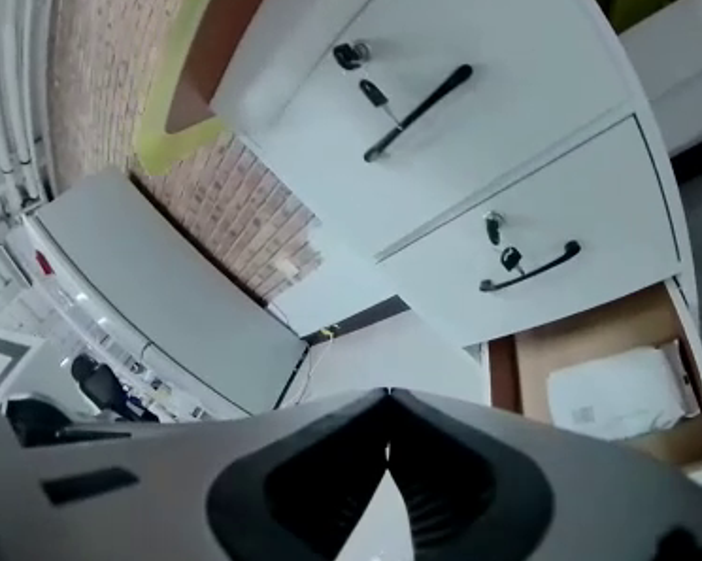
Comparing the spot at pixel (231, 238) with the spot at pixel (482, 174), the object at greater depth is the spot at pixel (231, 238).
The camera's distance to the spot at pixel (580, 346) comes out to 0.36 m.
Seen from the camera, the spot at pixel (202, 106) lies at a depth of 0.27 m.
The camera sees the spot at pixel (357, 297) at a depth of 1.28 m.
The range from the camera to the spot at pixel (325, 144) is 0.26 m.
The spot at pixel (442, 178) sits 0.23 m from the camera.
